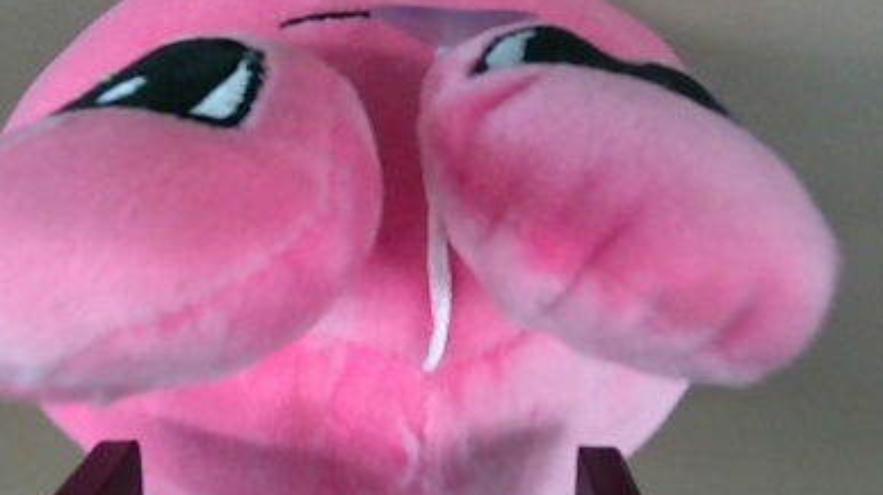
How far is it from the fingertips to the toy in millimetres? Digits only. 80
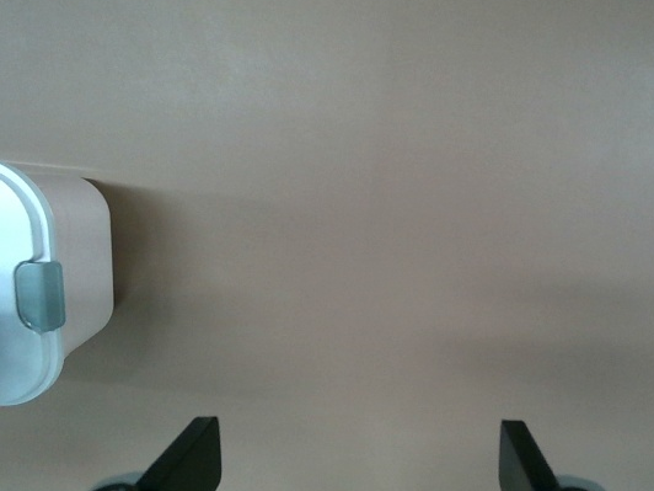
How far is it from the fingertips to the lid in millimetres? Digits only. 408
